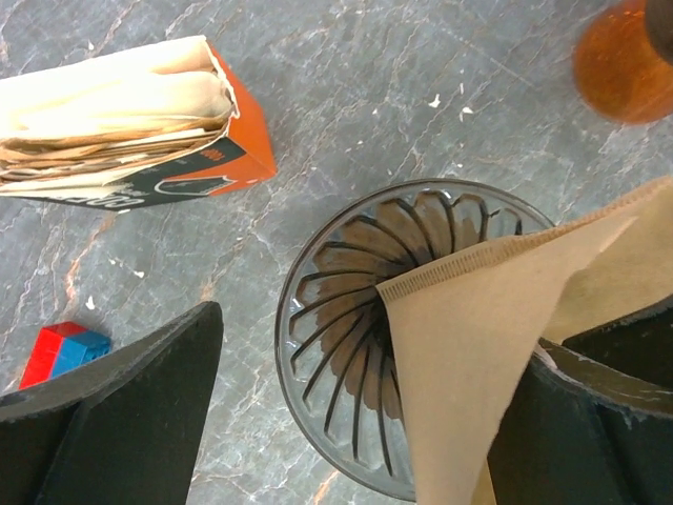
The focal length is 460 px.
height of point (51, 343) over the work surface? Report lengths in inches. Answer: 1.3 inches
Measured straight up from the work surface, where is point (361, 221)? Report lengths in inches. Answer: 7.8 inches
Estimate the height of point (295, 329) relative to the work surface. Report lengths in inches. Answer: 7.7 inches
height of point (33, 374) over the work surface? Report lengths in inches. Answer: 1.3 inches
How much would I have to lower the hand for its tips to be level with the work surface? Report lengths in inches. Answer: 8.0 inches
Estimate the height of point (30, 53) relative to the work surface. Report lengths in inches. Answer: 0.0 inches
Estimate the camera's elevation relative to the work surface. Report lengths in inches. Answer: 13.9 inches
